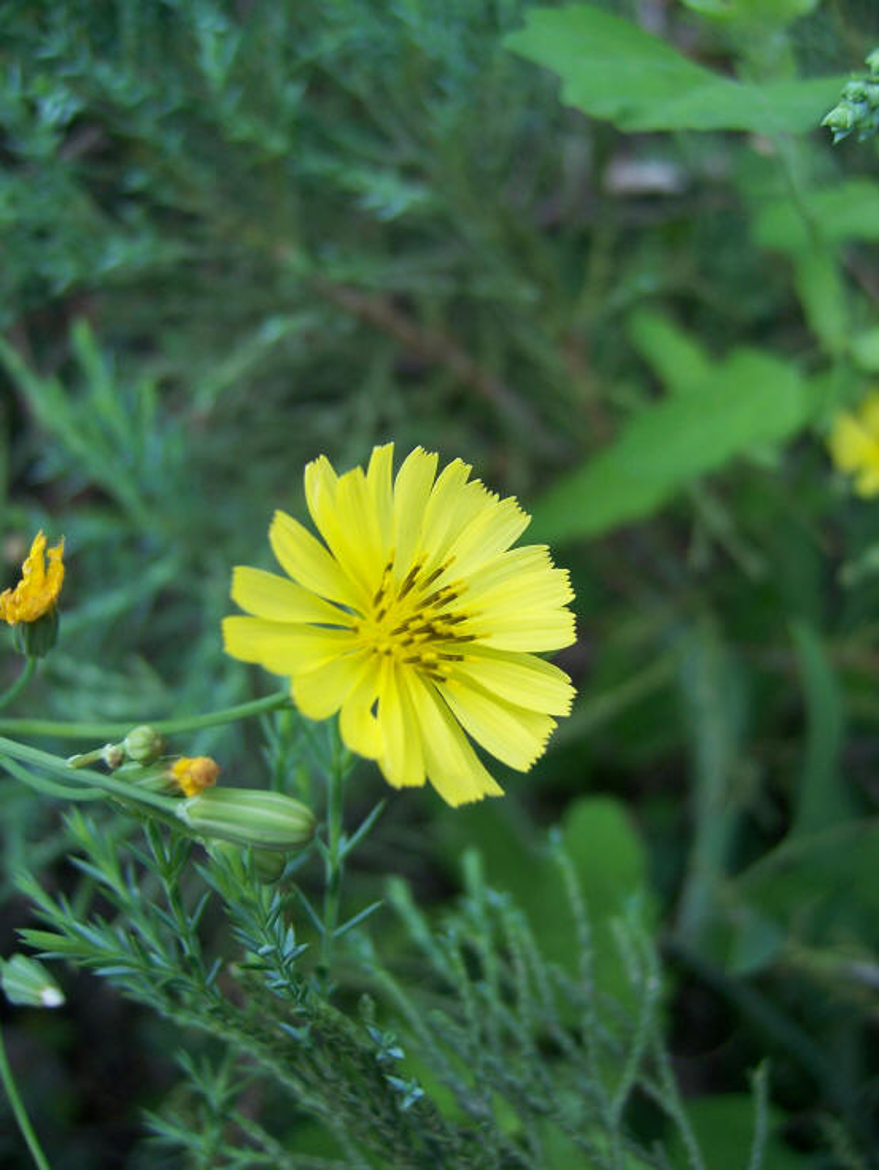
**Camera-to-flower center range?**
113 mm

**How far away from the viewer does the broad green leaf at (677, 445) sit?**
155 mm

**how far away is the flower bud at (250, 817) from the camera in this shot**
98 mm

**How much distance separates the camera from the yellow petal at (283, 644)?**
100 mm

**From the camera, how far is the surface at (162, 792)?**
100 mm

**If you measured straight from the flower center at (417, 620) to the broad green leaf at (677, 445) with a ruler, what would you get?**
53 mm

